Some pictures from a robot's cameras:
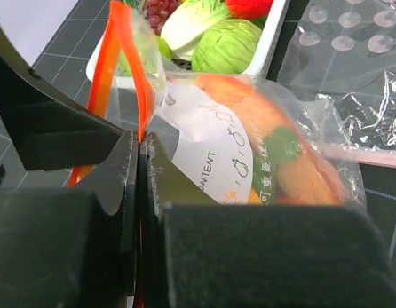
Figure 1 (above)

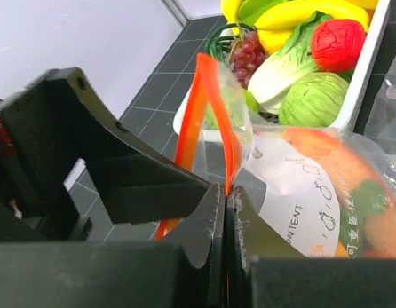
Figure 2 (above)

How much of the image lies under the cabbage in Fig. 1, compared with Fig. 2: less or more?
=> More
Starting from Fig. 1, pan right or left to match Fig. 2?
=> Left
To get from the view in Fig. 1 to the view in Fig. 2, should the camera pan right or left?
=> Left
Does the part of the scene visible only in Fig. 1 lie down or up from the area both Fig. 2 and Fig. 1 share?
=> Down
